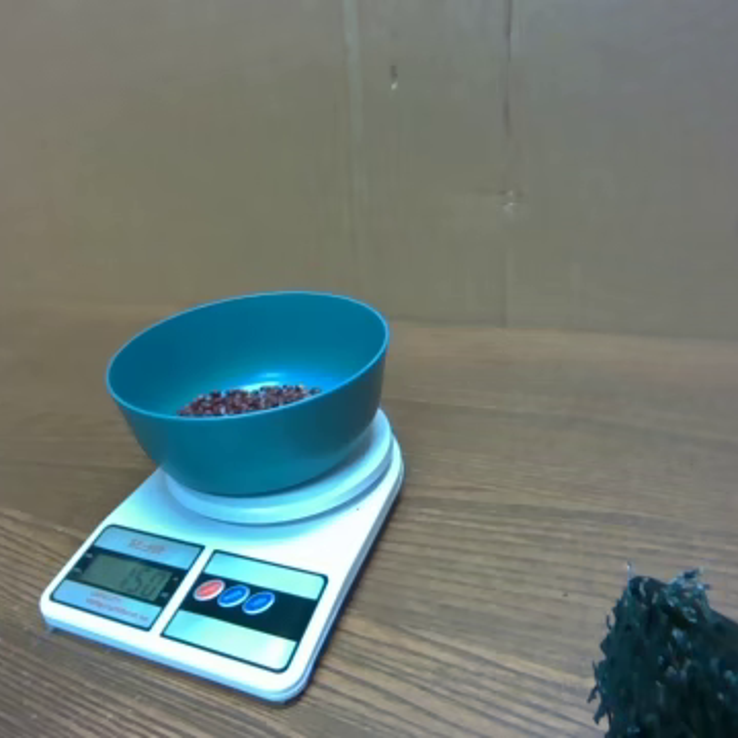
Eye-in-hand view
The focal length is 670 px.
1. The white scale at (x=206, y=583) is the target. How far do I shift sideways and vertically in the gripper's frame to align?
46 millimetres to the left, 171 millimetres down.
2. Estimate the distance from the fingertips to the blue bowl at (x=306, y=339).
372 millimetres.
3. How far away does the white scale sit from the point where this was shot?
340 millimetres.
